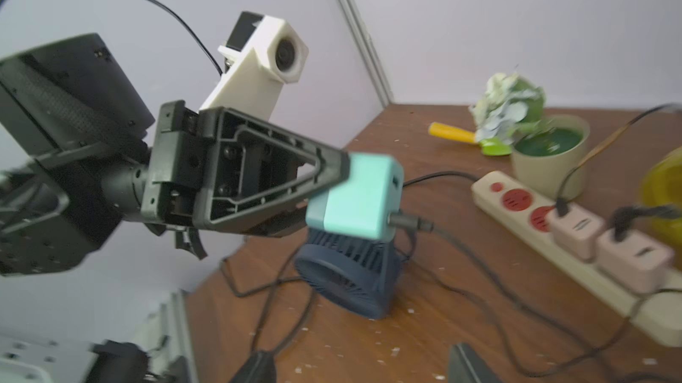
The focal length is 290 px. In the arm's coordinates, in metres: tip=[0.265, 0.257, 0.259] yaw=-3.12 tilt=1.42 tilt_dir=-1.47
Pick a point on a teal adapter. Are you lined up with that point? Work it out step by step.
Teal adapter: at (355, 195)
Spot straight below the gripper: below the image
Error right in the image ≈ 0.007 m
Error up in the image ≈ 0.077 m
Image right, in the arm's axes = (cos(yaw), sin(yaw)) = (cos(-3.12), sin(-3.12)) = (-1.000, -0.022)
Image up, in the arm's axes = (-sin(yaw), cos(yaw)) = (0.022, -1.000)
Move = error right * image right + error up * image up = 0.007 * (-1.000, -0.022) + 0.077 * (0.022, -1.000) = (-0.005, -0.077) m
New position = tip + move = (0.265, 0.257) + (-0.005, -0.077) = (0.260, 0.180) m
Length of the move = sqrt((-0.005)^2 + (-0.077)^2) = 0.077 m
Lined up (within 0.02 m)? 0.077 >= 0.02, so no
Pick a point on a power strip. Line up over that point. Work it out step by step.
Power strip: at (487, 189)
Spot straight below the gripper: below the image
Error right in the image ≈ 0.111 m
Error up in the image ≈ 0.279 m
Image right, in the arm's axes = (cos(yaw), sin(yaw)) = (cos(-3.12), sin(-3.12)) = (-1.000, -0.022)
Image up, in the arm's axes = (-sin(yaw), cos(yaw)) = (0.022, -1.000)
Move = error right * image right + error up * image up = 0.111 * (-1.000, -0.022) + 0.279 * (0.022, -1.000) = (-0.105, -0.281) m
New position = tip + move = (0.265, 0.257) + (-0.105, -0.281) = (0.160, -0.024) m
Length of the move = sqrt((-0.105)^2 + (-0.281)^2) = 0.300 m
Lined up already (within 0.02 m)? 0.300 >= 0.02, so no
